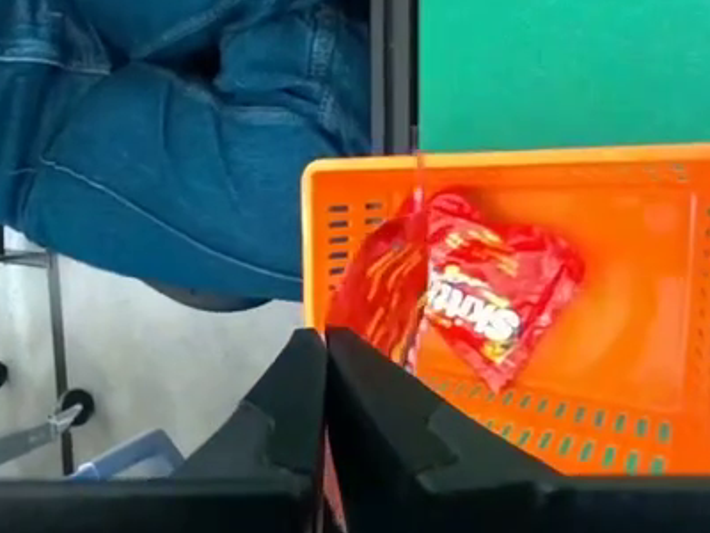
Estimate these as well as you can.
Input: Tell which is farther away: the point at <542, 29> or the point at <125, 336>. Answer in JSON.
Output: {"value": "point at <125, 336>"}
Input: Which of the two, the point at <89, 238> or the point at <655, 421>, is further from the camera? Answer in JSON.
Output: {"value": "point at <89, 238>"}
Input: Guess how far the point at <59, 233> is from the lens. Give it in centimetres. Answer in JSON.
Output: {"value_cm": 48.5}
Input: If I drew a straight line from the point at <655, 421> to the point at <544, 143>, how long would it be? Give it in centimetres. Answer in JSON.
Output: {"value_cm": 11.7}
Input: Find the distance between the point at <544, 143> and the camera. Give it in centimetres. Answer in JSON.
Output: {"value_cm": 24.7}
